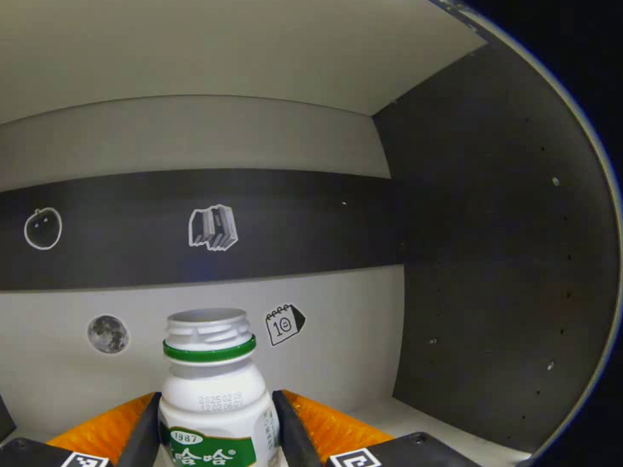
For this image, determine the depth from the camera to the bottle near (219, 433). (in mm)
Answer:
74 mm.
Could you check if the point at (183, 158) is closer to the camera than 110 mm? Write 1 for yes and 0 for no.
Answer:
0
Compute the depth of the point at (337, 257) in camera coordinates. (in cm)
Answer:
28.2 cm.
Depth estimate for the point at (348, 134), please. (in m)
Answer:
0.319 m.
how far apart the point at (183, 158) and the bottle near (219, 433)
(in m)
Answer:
0.245 m.
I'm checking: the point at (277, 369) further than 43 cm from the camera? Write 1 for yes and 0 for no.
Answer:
0
